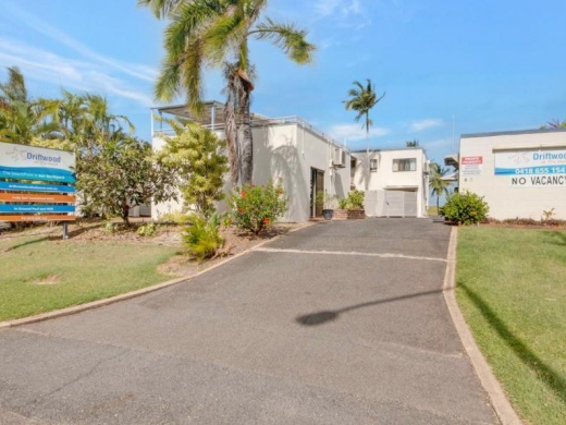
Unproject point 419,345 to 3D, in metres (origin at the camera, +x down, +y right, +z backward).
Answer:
(1.54, 1.58, -4.30)

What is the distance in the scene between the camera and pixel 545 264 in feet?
26.3

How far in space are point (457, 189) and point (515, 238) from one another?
19.3ft

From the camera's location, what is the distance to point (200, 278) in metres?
7.69

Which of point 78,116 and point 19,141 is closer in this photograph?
point 19,141

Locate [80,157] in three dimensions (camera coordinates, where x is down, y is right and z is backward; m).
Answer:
(-1.84, -6.77, -12.70)

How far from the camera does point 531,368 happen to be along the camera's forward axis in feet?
11.6

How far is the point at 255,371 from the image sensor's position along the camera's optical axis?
368 cm

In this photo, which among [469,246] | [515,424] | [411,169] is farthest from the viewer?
[411,169]

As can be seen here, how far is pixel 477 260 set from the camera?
321 inches

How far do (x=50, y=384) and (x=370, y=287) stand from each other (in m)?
4.88

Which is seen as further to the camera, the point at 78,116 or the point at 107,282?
the point at 78,116

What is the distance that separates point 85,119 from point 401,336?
20511 mm

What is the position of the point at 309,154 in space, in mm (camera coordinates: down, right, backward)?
(-2803, 1297, -18037)

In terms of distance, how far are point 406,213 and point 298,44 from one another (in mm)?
20368

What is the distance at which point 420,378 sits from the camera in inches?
138

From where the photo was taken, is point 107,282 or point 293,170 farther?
point 293,170

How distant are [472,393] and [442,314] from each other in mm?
2223

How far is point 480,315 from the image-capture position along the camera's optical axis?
201 inches

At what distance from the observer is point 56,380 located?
11.5ft

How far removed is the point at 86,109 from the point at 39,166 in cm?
1008

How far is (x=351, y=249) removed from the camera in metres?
9.95

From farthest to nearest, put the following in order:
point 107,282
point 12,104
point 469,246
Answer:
point 12,104 → point 469,246 → point 107,282
